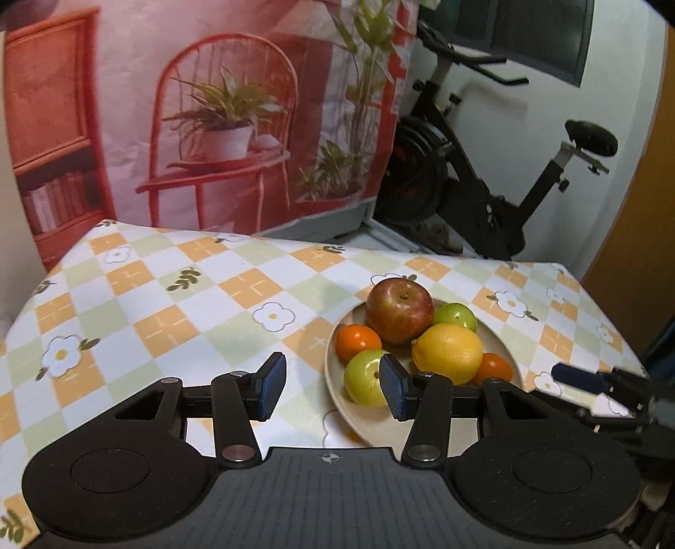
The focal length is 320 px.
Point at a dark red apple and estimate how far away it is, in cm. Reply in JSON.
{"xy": [399, 307], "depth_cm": 27.9}
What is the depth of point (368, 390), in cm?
23.2
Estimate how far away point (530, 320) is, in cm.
37.8
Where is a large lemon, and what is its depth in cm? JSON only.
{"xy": [448, 349], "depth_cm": 25.2}
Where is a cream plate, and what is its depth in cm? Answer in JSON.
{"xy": [376, 425], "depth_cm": 24.0}
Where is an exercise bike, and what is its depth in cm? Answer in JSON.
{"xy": [418, 187], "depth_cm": 127.5}
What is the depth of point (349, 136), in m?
1.012
